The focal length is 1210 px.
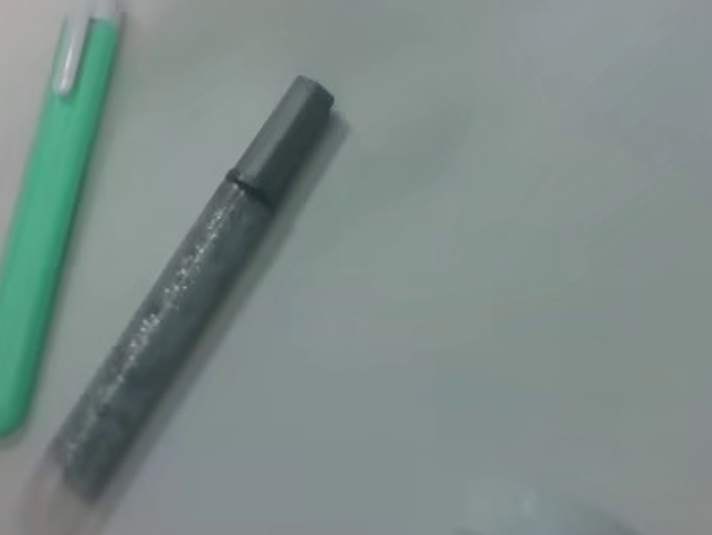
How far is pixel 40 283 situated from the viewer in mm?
304

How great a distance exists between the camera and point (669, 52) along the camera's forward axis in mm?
289

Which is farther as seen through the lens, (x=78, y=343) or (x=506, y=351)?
(x=78, y=343)

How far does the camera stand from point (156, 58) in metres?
0.335

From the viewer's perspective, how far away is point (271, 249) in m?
0.299

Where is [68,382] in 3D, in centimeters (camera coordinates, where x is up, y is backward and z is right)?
(-2.9, -30.1, -7.2)

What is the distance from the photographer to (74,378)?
0.987 ft

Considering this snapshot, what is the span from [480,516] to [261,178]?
0.313 feet

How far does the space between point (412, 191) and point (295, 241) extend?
31 mm

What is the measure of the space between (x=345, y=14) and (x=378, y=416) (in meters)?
0.112

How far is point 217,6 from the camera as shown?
1.100ft

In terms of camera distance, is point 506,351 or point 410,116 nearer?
point 506,351

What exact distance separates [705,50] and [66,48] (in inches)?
6.56

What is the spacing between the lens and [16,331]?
11.82 inches

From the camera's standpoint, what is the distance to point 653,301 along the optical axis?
26.7 cm

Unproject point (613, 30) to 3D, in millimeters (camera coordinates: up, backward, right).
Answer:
(57, -296, 62)

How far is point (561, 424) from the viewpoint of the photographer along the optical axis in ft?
0.858

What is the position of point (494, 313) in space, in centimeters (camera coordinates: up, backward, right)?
(-1.0, -27.6, 3.1)

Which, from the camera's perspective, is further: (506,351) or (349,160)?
(349,160)

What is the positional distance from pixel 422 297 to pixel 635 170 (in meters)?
0.056

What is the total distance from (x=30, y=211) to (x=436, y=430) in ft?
0.398
